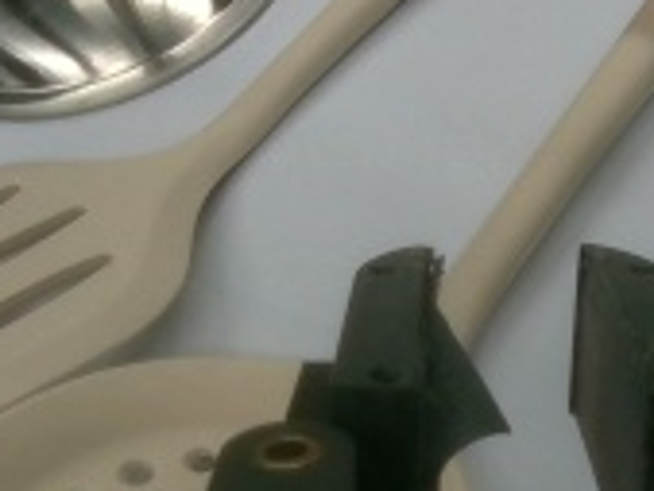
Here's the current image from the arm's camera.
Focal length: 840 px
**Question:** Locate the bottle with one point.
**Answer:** no bottle in this image

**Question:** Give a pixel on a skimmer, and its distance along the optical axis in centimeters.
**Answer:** (x=613, y=86), 20.1 centimeters

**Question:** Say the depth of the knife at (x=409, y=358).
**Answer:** not in this picture

